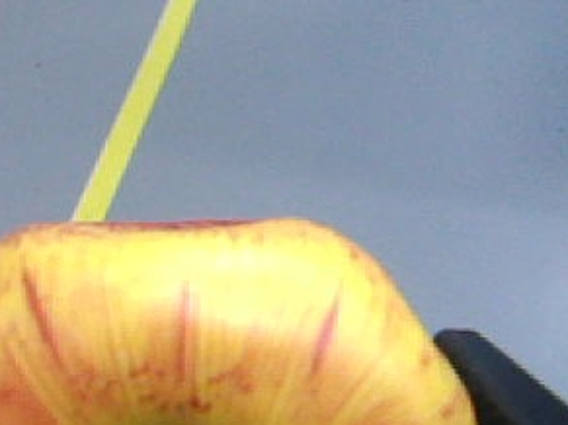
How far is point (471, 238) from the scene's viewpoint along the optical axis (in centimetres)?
143.2

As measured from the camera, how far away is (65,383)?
0.315 feet

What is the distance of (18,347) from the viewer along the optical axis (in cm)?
9.7

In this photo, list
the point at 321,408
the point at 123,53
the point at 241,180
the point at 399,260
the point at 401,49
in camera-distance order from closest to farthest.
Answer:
the point at 321,408, the point at 399,260, the point at 241,180, the point at 401,49, the point at 123,53

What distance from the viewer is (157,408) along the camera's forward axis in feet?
0.32

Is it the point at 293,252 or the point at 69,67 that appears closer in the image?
the point at 293,252

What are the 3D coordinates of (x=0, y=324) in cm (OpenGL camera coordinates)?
(-2.9, -1.2, -9.8)

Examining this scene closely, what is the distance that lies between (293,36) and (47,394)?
67.48 inches

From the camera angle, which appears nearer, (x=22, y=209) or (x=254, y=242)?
(x=254, y=242)

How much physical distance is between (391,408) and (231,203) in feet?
4.76

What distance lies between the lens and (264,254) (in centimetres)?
10.5

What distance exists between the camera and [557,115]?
1551mm

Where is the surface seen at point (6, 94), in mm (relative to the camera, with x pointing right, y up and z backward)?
(-536, 228, -1816)

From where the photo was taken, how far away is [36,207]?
1.62 metres

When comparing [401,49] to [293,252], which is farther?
[401,49]

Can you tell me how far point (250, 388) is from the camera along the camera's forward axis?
10.0cm

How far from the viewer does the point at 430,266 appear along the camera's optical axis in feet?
4.64

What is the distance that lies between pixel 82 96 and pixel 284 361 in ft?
5.68

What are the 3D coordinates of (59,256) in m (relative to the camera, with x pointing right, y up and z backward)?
(-0.024, -0.005, -0.102)

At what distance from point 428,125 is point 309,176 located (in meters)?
0.21

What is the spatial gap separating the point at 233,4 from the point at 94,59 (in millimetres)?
292

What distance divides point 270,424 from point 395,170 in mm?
1449

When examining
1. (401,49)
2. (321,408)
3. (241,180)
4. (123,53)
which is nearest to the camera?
(321,408)
